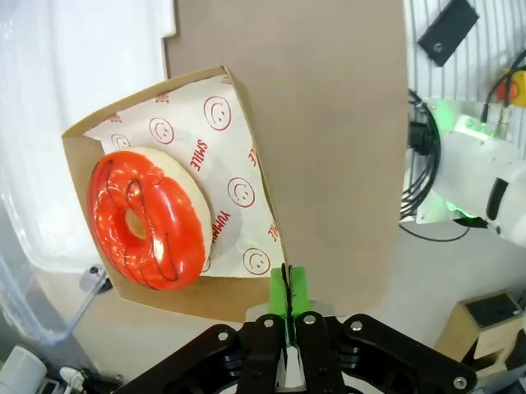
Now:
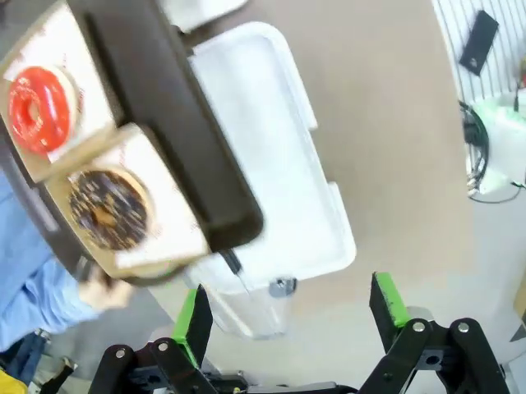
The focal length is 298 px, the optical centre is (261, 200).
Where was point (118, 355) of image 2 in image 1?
on the gripper
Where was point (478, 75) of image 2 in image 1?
[441, 66]
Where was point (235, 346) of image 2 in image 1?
[115, 351]
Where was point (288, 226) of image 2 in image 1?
hidden
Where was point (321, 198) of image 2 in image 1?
hidden
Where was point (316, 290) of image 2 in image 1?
hidden
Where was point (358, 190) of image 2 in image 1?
hidden
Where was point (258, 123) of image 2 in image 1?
[105, 28]
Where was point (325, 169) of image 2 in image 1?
hidden
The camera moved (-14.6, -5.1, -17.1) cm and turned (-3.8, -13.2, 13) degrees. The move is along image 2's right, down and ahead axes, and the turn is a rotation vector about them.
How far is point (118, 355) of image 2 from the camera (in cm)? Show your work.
Same point in image 1: it moves with the camera, so can't triangulate
Depth ≈ 8.6 cm
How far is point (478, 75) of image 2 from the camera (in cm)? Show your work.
Same point in image 1: (441, 66)
Lens distortion: too large to triangulate
Depth ≈ 47.8 cm
